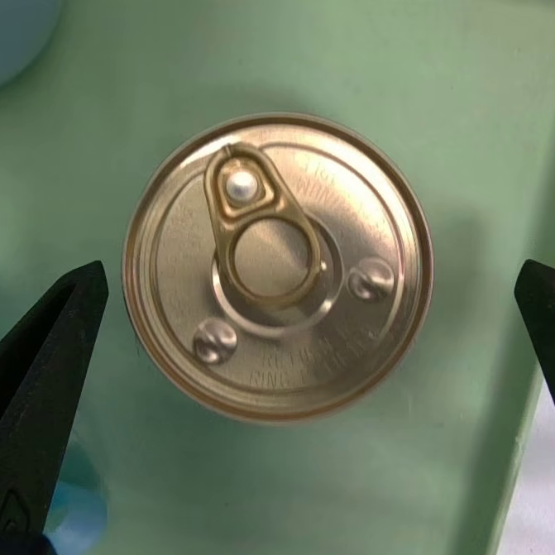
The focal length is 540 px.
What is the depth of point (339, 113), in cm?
14.7
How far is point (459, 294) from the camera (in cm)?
15.0
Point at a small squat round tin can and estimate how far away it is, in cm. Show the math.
Position in the image: (279, 249)
Edges: (208, 406), (347, 130)
Apparent span = √((347 − 208)² + (406 − 130)²) = 309 px
True span ≈ 6.7 cm
Depth = focal length × true span / apparent span = 540 × 6.7 / 309 = 11.7 cm
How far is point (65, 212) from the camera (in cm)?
15.2
